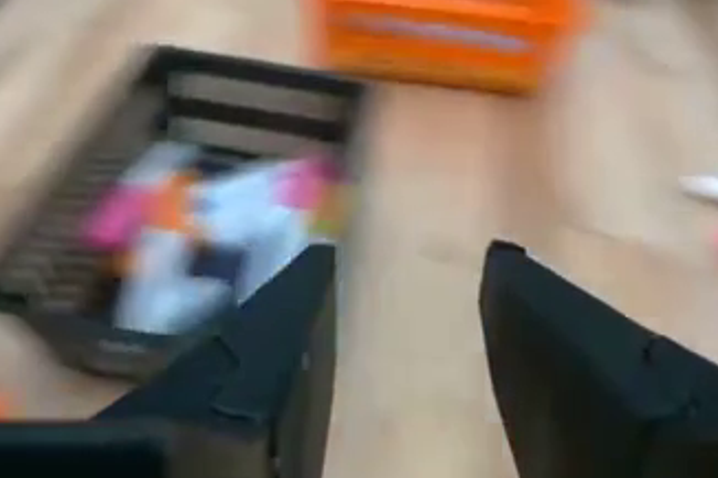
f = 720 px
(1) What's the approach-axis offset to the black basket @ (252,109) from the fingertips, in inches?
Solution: 9.0 in
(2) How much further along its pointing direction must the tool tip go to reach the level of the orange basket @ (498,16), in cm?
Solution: 28.3 cm
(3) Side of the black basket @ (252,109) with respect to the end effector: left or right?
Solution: left
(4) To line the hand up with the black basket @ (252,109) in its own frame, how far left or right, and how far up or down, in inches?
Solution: 2.2 in to the left, 1.5 in down
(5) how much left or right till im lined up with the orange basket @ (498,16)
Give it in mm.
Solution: 68 mm to the right
